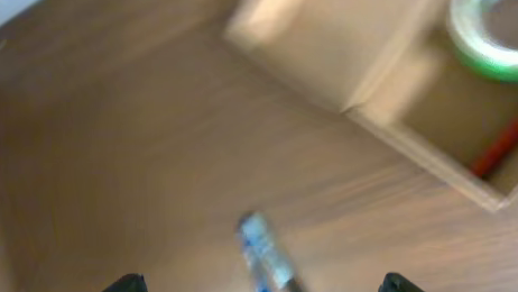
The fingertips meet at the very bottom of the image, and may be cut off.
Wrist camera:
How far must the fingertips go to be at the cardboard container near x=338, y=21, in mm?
349 millimeters

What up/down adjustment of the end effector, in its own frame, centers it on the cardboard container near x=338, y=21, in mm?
up by 36 millimeters

